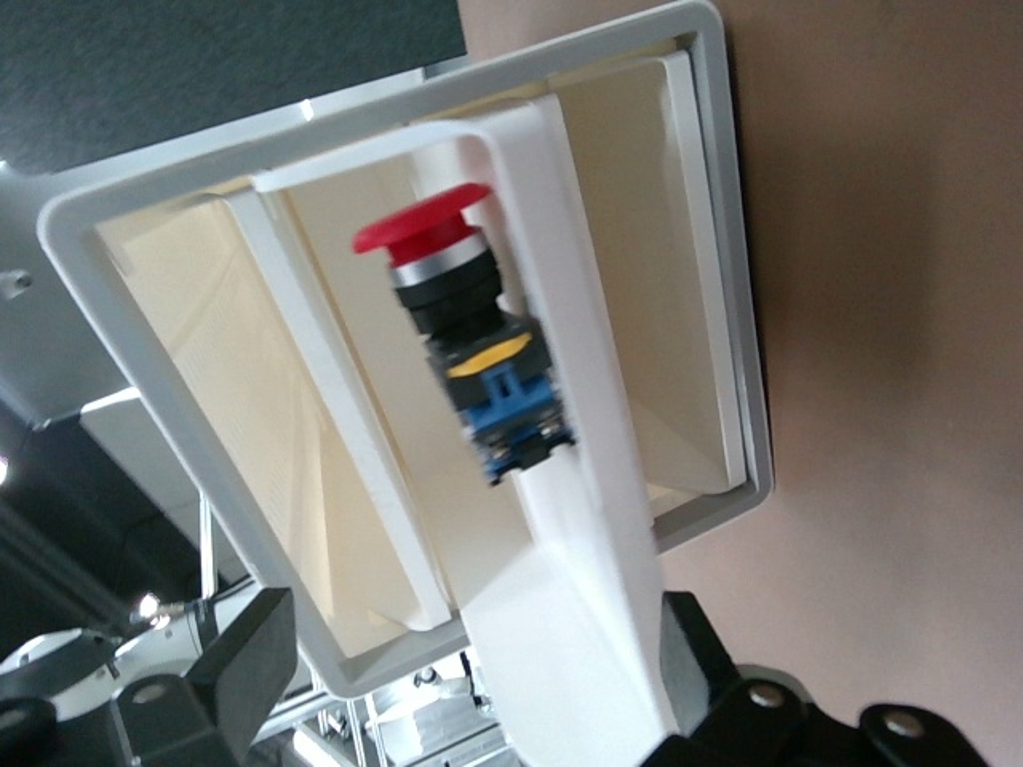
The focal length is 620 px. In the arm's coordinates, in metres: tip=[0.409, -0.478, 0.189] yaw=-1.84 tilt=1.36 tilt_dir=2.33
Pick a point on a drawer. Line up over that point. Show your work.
Drawer: at (672, 288)
Going straight down, the gripper lands: right of the image
Error right in the image ≈ -0.145 m
Error up in the image ≈ -0.120 m
Image right, in the arm's axes = (cos(yaw), sin(yaw)) = (cos(-1.84), sin(-1.84)) = (-0.266, -0.964)
Image up, in the arm's axes = (-sin(yaw), cos(yaw)) = (0.964, -0.266)
Move = error right · image right + error up · image up = -0.145 · (-0.266, -0.964) + (-0.120) · (0.964, -0.266) = (-0.077, 0.172) m
New position = tip + move = (0.409, -0.478) + (-0.077, 0.172) = (0.332, -0.306) m
Distance to move = √((-0.077)² + 0.172²) = 0.188 m
Lined up already (within 0.02 m)? 0.188 ≥ 0.02, so no
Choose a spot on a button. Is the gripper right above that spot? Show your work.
Button: at (472, 360)
Going straight down, the gripper lands: right of the image
Error right in the image ≈ -0.083 m
Error up in the image ≈ -0.011 m
Image right, in the arm's axes = (cos(yaw), sin(yaw)) = (cos(-1.84), sin(-1.84)) = (-0.266, -0.964)
Image up, in the arm's axes = (-sin(yaw), cos(yaw)) = (0.964, -0.266)
Move = error right · image right + error up · image up = -0.083 · (-0.266, -0.964) + (-0.011) · (0.964, -0.266) = (0.011, 0.083) m
New position = tip + move = (0.409, -0.478) + (0.011, 0.083) = (0.420, -0.395) m
Distance to move = √(0.011² + 0.083²) = 0.084 m
Lined up (within 0.02 m)? 0.084 ≥ 0.02, so no
